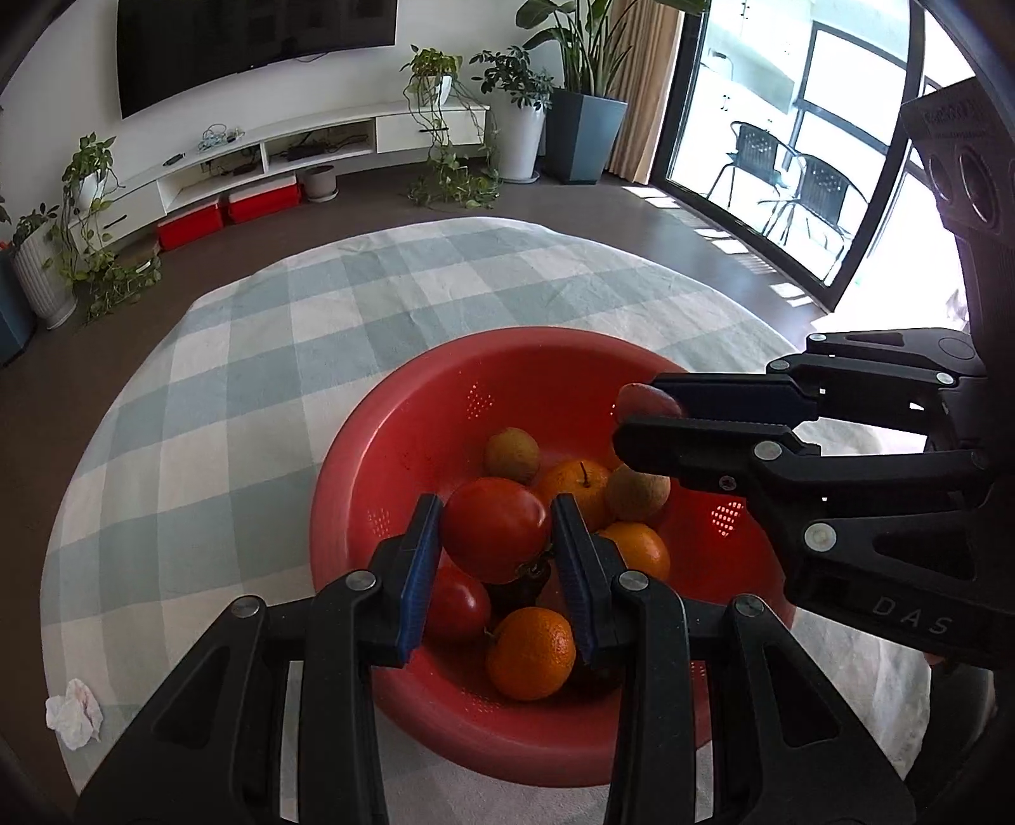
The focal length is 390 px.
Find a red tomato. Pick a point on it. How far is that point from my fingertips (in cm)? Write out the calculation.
Where the fingertips would meet: pixel (495, 508), depth ≈ 13.1 cm
Red tomato: pixel (495, 525), depth ≈ 10.2 cm
Forward = object depth − fingertip depth = 10.2 − 13.1 = -2.9 cm
Right of the fingertips ≈ 0.0 cm
Down from the fingertips ≈ -0.3 cm
Distance = √(forward² + right² + down²) = √((-2.9)² + 0.0² + (-0.3)²) = 2.9 cm
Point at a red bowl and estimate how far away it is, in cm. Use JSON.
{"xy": [417, 436], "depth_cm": 17.2}
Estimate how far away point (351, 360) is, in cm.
24.7
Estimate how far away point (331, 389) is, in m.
0.23
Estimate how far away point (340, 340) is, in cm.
25.9
